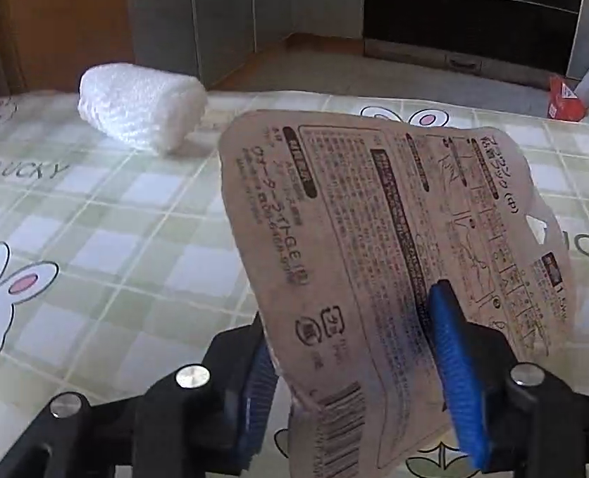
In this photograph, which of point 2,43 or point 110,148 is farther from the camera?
point 2,43

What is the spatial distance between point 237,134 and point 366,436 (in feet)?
0.274

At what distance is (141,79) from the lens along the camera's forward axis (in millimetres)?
280

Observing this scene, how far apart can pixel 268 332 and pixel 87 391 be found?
0.375 feet

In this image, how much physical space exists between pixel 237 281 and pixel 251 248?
0.112 metres

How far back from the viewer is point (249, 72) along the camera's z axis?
1638mm

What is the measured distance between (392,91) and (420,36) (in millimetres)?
378

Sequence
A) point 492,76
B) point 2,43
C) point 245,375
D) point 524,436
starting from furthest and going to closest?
point 492,76 > point 2,43 > point 245,375 > point 524,436

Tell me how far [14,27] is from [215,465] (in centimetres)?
84.6

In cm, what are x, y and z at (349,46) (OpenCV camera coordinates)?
(23.1, -86.5, 181.0)

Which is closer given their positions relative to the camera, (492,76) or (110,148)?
(110,148)

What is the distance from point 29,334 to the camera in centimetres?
18.0

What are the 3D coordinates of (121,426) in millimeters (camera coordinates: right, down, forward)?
(-35, 37, 75)

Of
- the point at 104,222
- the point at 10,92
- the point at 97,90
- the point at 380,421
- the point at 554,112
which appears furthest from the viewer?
the point at 554,112

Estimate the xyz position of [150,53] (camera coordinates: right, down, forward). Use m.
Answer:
(-0.425, -0.507, 1.104)

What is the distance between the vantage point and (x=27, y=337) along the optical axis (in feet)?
0.588

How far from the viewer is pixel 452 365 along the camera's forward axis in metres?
0.089

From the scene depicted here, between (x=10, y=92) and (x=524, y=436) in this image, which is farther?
(x=10, y=92)

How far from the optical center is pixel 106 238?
0.760ft

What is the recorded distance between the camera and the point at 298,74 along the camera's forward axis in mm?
1641

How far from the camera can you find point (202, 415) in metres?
0.077

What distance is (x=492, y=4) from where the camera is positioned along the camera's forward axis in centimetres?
143.0

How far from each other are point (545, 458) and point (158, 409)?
0.067 m
